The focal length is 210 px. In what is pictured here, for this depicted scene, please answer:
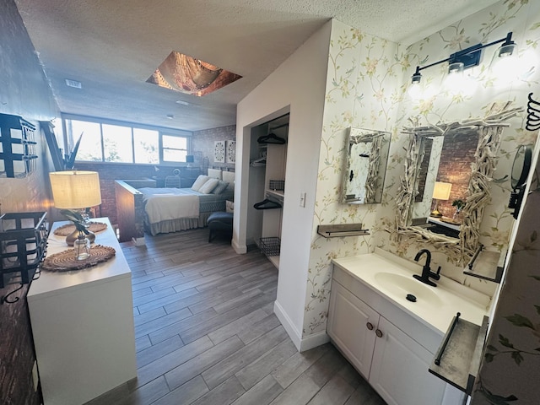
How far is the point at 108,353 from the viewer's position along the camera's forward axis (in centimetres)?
129

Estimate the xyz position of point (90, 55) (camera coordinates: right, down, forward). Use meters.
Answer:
(-1.75, -1.44, 2.03)

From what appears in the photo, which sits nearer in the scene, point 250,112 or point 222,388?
point 222,388

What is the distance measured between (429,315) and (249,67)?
2447mm

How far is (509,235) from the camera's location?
1114 millimetres

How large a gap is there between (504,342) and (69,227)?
2.89 metres

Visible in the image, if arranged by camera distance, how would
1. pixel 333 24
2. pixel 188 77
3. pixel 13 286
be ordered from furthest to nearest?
1. pixel 188 77
2. pixel 333 24
3. pixel 13 286

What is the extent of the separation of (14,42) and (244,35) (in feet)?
4.68

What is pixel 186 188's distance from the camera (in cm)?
601

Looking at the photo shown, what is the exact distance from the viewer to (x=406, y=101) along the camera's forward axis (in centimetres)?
161

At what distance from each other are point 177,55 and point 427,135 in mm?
2505

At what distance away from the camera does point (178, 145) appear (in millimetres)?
7145

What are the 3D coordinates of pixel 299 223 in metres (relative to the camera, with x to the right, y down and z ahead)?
(0.24, 0.17, 1.74)

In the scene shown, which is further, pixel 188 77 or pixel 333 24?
pixel 188 77

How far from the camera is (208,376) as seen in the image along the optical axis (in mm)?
1477

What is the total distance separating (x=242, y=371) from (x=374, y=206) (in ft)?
5.44

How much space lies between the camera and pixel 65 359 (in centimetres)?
116

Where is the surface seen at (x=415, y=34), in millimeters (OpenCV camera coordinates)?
(1024, -1185, 1461)

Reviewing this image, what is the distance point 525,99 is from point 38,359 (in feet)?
9.37

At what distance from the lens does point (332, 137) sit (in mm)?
1504

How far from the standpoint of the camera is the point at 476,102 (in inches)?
48.5

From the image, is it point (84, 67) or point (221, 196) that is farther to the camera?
point (221, 196)

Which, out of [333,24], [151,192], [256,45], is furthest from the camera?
[151,192]
